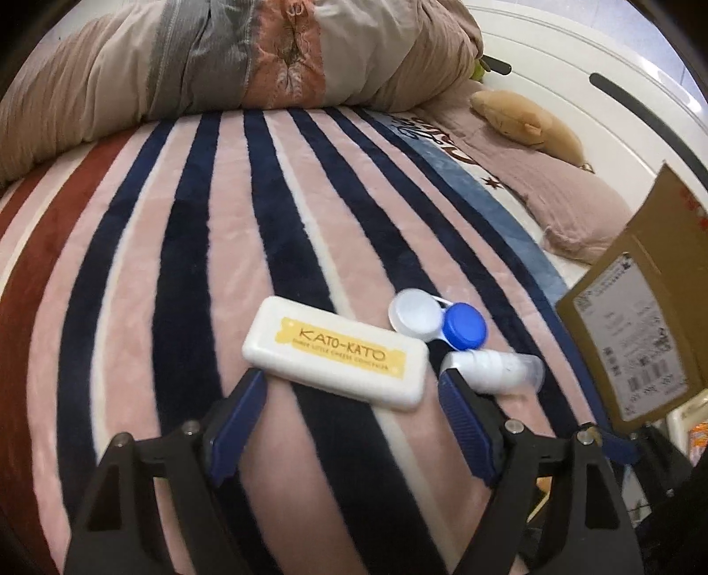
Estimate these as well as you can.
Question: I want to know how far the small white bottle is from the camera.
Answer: Around 12.3cm

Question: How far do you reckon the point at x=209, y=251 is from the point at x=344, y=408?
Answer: Around 11.8cm

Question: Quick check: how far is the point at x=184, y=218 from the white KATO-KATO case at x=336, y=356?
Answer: Around 14.5cm

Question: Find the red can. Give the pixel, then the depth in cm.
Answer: Not in view

